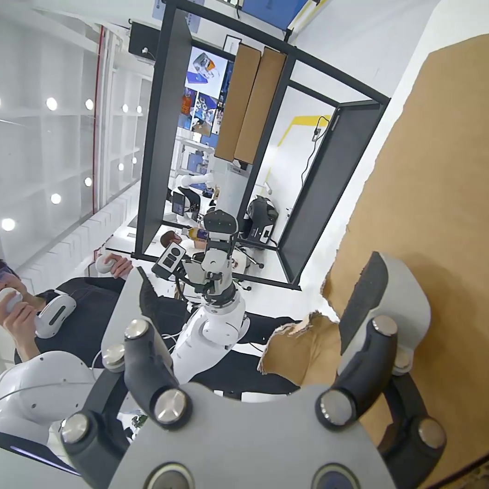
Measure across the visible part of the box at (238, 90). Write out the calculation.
Physical span ≈ 32.2 cm
Edge pixels: (221, 158), (250, 47)
Span in pixels = √((250 - 221)² + (158 - 47)²) = 115 px
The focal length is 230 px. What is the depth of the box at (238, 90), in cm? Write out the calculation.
Distance = focal length · physical span / span in pixels = 230 · 32.2 / 115 = 64.4 cm
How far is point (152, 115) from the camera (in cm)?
62.8
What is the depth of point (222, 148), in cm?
70.7
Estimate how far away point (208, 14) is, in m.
0.503
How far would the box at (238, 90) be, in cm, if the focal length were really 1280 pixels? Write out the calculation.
Distance = focal length · physical span / span in pixels = 1280 · 32.2 / 115 = 358.4 cm
